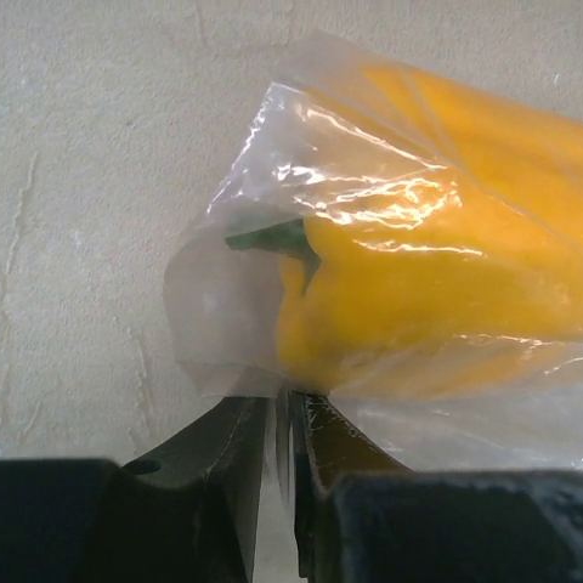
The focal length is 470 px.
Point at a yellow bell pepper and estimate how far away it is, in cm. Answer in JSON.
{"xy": [497, 245], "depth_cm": 12.9}
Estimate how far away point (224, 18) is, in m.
0.139
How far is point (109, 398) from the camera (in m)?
0.146
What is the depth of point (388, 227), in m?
0.128
